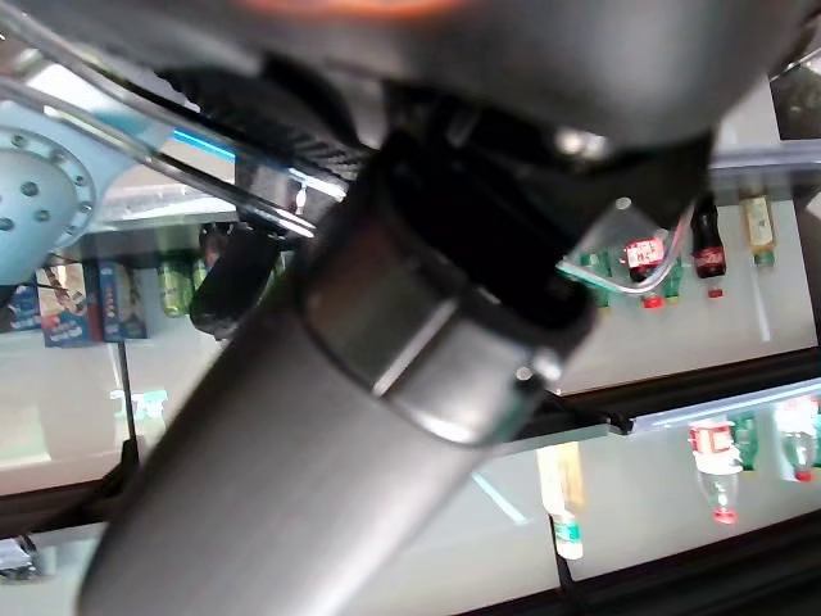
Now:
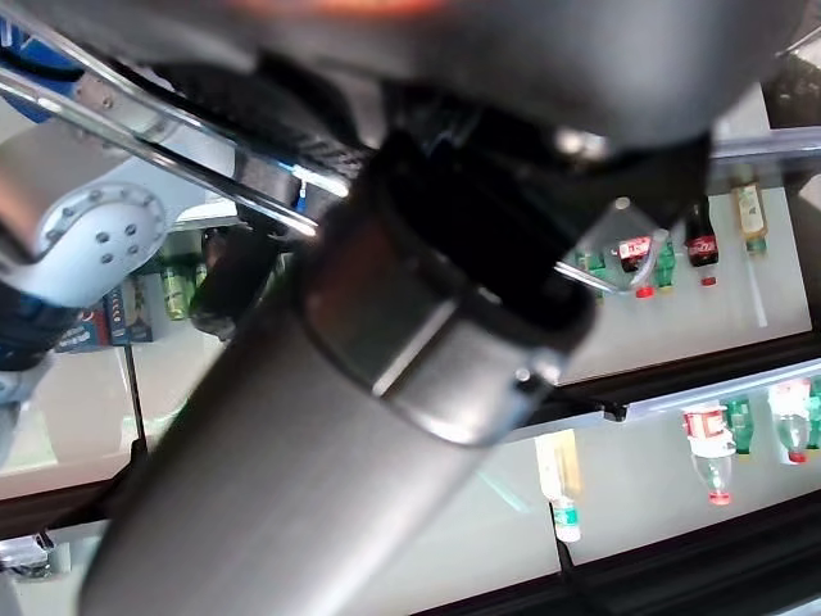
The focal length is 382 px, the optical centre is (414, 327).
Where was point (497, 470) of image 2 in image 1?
[496, 481]
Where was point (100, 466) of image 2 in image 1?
[91, 465]
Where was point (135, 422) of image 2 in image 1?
[127, 422]
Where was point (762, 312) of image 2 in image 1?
[766, 326]
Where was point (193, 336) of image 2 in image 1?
[189, 335]
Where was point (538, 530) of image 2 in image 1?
[537, 543]
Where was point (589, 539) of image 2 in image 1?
[590, 556]
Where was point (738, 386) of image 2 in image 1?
[744, 402]
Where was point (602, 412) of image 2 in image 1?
[607, 425]
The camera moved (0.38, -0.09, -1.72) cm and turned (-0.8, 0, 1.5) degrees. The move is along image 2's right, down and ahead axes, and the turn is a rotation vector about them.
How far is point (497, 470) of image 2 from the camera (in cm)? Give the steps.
Same point in image 1: (496, 481)
Lens distortion: small
Without the rotation = (496, 481) rotated by (0.8, 0, -1.5) degrees = (499, 473)
Disparity in y = 473 - 470 = 3 px, too small to triangulate
Depth by eye ≈ 88.6 cm
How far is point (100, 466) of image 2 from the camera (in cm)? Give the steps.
Same point in image 1: (91, 465)
Lens distortion: small
Without the rotation = (91, 465) rotated by (0.8, 0, -1.5) degrees = (96, 467)
Disparity in x = 96 - 100 = -4 px, too small to triangulate
Depth by eye ≈ 78.3 cm
